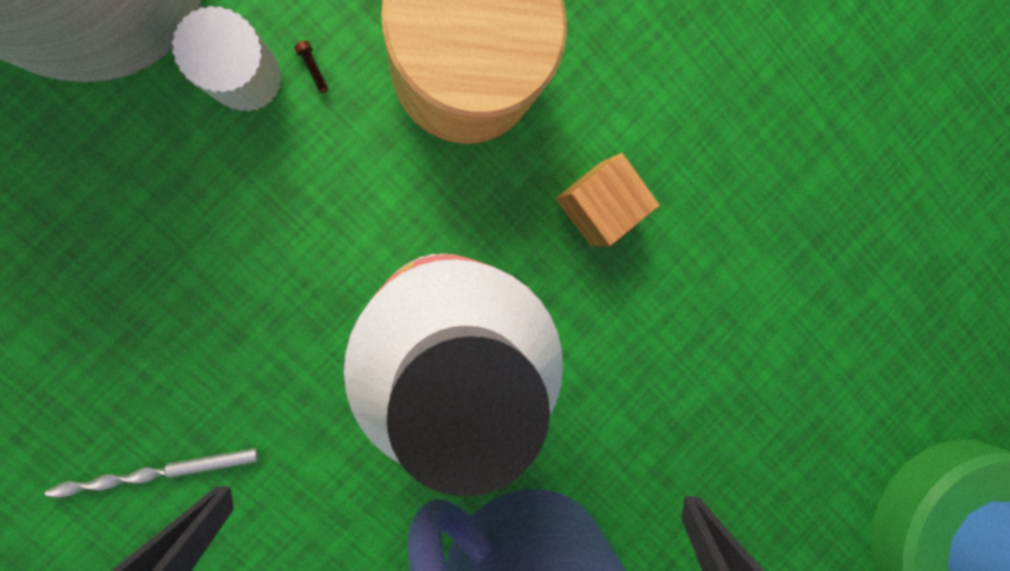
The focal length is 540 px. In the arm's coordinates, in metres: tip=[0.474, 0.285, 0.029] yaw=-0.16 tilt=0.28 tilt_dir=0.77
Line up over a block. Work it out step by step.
Block: at (608, 201)
Where the gripper would land: (451, 466)
Gap right in the image: about 0.061 m
Gap up in the image: about 0.067 m
Image right, in the arm's axes = (cos(yaw), sin(yaw)) = (cos(-0.16), sin(-0.16)) = (0.987, -0.159)
Image up, in the arm's axes = (-sin(yaw), cos(yaw)) = (0.159, 0.987)
Move = gap right * image right + gap up * image up = 0.061 * (0.987, -0.159) + 0.067 * (0.159, 0.987) = (0.071, 0.056) m
New position = tip + move = (0.474, 0.285) + (0.071, 0.056) = (0.545, 0.341) m
Length of the move = sqrt(0.071^2 + 0.056^2) = 0.090 m
Lined up before the move (within 0.02 m)? 0.090 >= 0.02, so no
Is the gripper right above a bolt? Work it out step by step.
Bolt: at (311, 64)
Where the gripper would land: (451, 466)
Gap right in the image: about -0.046 m
Gap up in the image: about 0.114 m
Image right, in the arm's axes = (cos(yaw), sin(yaw)) = (cos(-0.16), sin(-0.16)) = (0.987, -0.159)
Image up, in the arm's axes = (-sin(yaw), cos(yaw)) = (0.159, 0.987)
Move = gap right * image right + gap up * image up = -0.046 * (0.987, -0.159) + 0.114 * (0.159, 0.987) = (-0.027, 0.120) m
New position = tip + move = (0.474, 0.285) + (-0.027, 0.120) = (0.447, 0.405) m
Length of the move = sqrt((-0.027)^2 + 0.120^2) = 0.123 m
Lined up (within 0.02 m)? 0.123 >= 0.02, so no
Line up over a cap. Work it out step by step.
Cap: at (226, 58)
Where the gripper would land: (451, 466)
Gap right in the image: about -0.068 m
Gap up in the image: about 0.108 m
Image right, in the arm's axes = (cos(yaw), sin(yaw)) = (cos(-0.16), sin(-0.16)) = (0.987, -0.159)
Image up, in the arm's axes = (-sin(yaw), cos(yaw)) = (0.159, 0.987)
Move = gap right * image right + gap up * image up = -0.068 * (0.987, -0.159) + 0.108 * (0.159, 0.987) = (-0.050, 0.117) m
New position = tip + move = (0.474, 0.285) + (-0.050, 0.117) = (0.424, 0.402) m
Length of the move = sqrt((-0.050)^2 + 0.117^2) = 0.127 m
Lined up before the move (within 0.02 m)? 0.127 >= 0.02, so no
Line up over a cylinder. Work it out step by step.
Cylinder: at (472, 61)
Where the gripper would land: (451, 466)
Gap right in the image: about 0.008 m
Gap up in the image: about 0.106 m
Image right, in the arm's axes = (cos(yaw), sin(yaw)) = (cos(-0.16), sin(-0.16)) = (0.987, -0.159)
Image up, in the arm's axes = (-sin(yaw), cos(yaw)) = (0.159, 0.987)
Move = gap right * image right + gap up * image up = 0.008 * (0.987, -0.159) + 0.106 * (0.159, 0.987) = (0.025, 0.103) m
New position = tip + move = (0.474, 0.285) + (0.025, 0.103) = (0.499, 0.388) m
Length of the move = sqrt(0.025^2 + 0.103^2) = 0.106 m
Lined up before the move (within 0.02 m)? 0.106 >= 0.02, so no
